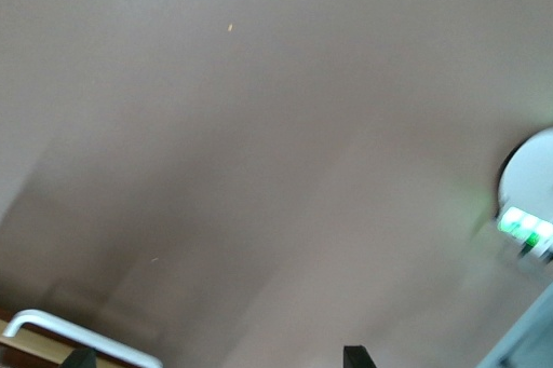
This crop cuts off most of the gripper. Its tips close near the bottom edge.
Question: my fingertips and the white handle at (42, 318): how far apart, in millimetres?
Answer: about 318 millimeters

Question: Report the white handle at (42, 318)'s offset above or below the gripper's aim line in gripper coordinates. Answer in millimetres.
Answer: 85 millimeters down

